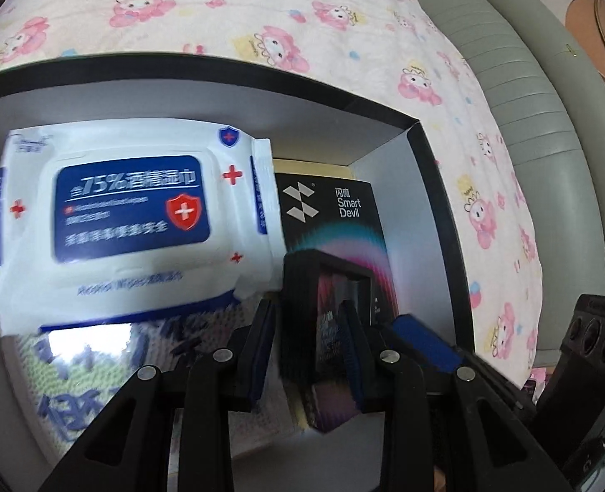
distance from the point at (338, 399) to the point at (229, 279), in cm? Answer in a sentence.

distance from the point at (338, 399) to the point at (229, 279) is roughly 11.5 cm

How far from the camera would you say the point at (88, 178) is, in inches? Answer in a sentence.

In camera coordinates, the point at (88, 178) has a depth of 3.2 in.

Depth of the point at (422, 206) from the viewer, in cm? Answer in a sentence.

In camera coordinates, the point at (422, 206) has a depth of 18.1 cm.

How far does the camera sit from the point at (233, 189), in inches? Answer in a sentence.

In camera coordinates, the point at (233, 189) has a depth of 4.9 in.

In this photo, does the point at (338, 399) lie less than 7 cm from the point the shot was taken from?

no

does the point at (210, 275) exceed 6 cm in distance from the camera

yes

